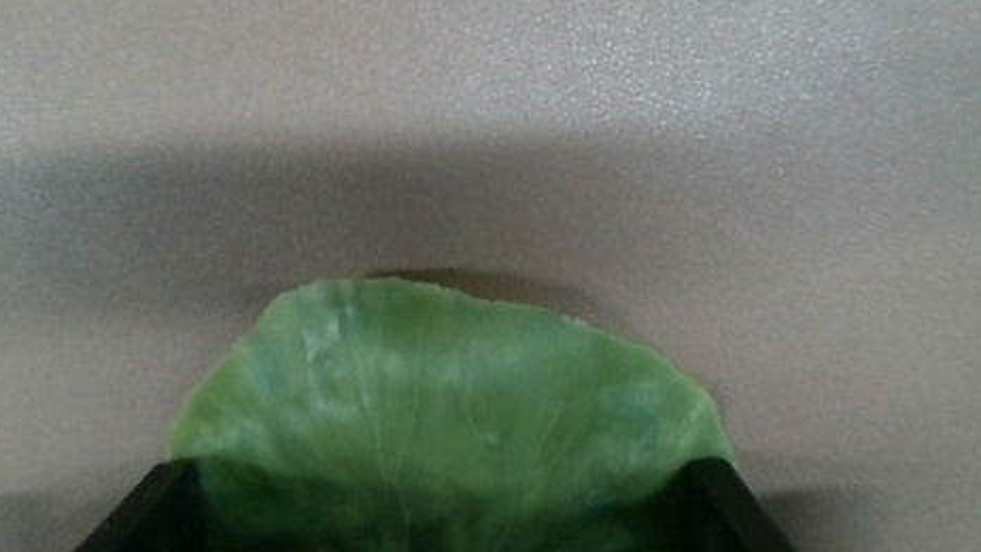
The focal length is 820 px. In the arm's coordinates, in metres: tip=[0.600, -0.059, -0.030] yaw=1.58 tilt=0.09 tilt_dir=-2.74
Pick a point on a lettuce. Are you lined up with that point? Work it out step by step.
Lettuce: pixel (444, 483)
Going straight down, the gripper lands at: (448, 465)
Gap right in the image ≈ 0.003 m
Gap up in the image ≈ 0.012 m, after correcting for the viewing angle (in raw pixels, the point is below the landing spot)
Image right, in the arm's axes = (cos(yaw), sin(yaw)) = (cos(1.58), sin(1.58)) = (-0.009, 1.000)
Image up, in the arm's axes = (-sin(yaw), cos(yaw)) = (-1.000, -0.009)
Move = gap right × image right + gap up × image up = 0.003 × (-0.009, 1.000) + 0.012 × (-1.000, -0.009) = (-0.012, 0.003) m
Target = tip + move = (0.600, -0.059) + (-0.012, 0.003) = (0.588, -0.056) m
Distance to move = √((-0.012)² + 0.003²) = 0.012 m
Lined up (within 0.02 m)? 0.012 < 0.02, so yes
